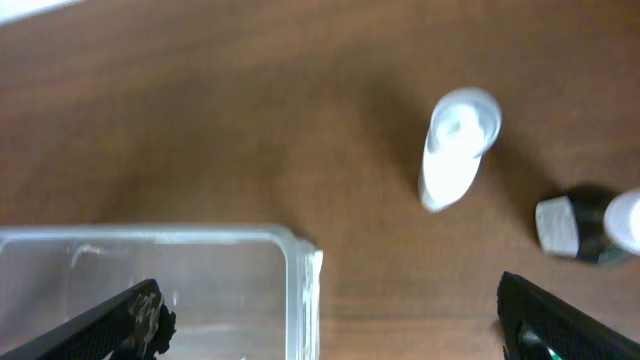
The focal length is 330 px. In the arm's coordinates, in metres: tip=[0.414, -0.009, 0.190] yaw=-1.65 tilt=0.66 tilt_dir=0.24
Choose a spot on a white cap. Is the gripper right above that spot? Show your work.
White cap: at (623, 209)
Where the gripper would land: (371, 262)
Error right in the image ≈ 0.132 m
Error up in the image ≈ 0.034 m
Image right, in the arm's axes = (cos(yaw), sin(yaw)) = (cos(-1.65), sin(-1.65)) = (-0.079, -0.997)
Image up, in the arm's axes = (-sin(yaw), cos(yaw)) = (0.997, -0.079)
Move = error right × image right + error up × image up = 0.132 × (-0.079, -0.997) + 0.034 × (0.997, -0.079) = (0.023, -0.134) m
Goal = tip + move = (0.414, -0.009) + (0.023, -0.134) = (0.437, -0.143) m
Distance to move = √(0.023² + (-0.134)²) = 0.136 m
Lined up (within 0.02 m)? 0.136 ≥ 0.02, so no
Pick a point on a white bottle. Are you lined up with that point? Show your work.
White bottle: at (467, 114)
Where the gripper would land: (371, 262)
Error right in the image ≈ 0.058 m
Error up in the image ≈ 0.076 m
Image right, in the arm's axes = (cos(yaw), sin(yaw)) = (cos(-1.65), sin(-1.65)) = (-0.079, -0.997)
Image up, in the arm's axes = (-sin(yaw), cos(yaw)) = (0.997, -0.079)
Move = error right × image right + error up × image up = 0.058 × (-0.079, -0.997) + 0.076 × (0.997, -0.079) = (0.071, -0.064) m
Goal = tip + move = (0.414, -0.009) + (0.071, -0.064) = (0.485, -0.073) m
Distance to move = √(0.071² + (-0.064)²) = 0.096 m
Lined up (within 0.02 m)? 0.096 ≥ 0.02, so no
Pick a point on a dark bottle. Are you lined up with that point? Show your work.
Dark bottle: at (587, 220)
Where the gripper would land: (371, 262)
Error right in the image ≈ 0.131 m
Error up in the image ≈ 0.029 m
Image right, in the arm's axes = (cos(yaw), sin(yaw)) = (cos(-1.65), sin(-1.65)) = (-0.079, -0.997)
Image up, in the arm's axes = (-sin(yaw), cos(yaw)) = (0.997, -0.079)
Move = error right × image right + error up × image up = 0.131 × (-0.079, -0.997) + 0.029 × (0.997, -0.079) = (0.019, -0.133) m
Goal = tip + move = (0.414, -0.009) + (0.019, -0.133) = (0.433, -0.142) m
Distance to move = √(0.019² + (-0.133)²) = 0.134 m
Lined up (within 0.02 m)? 0.134 ≥ 0.02, so no
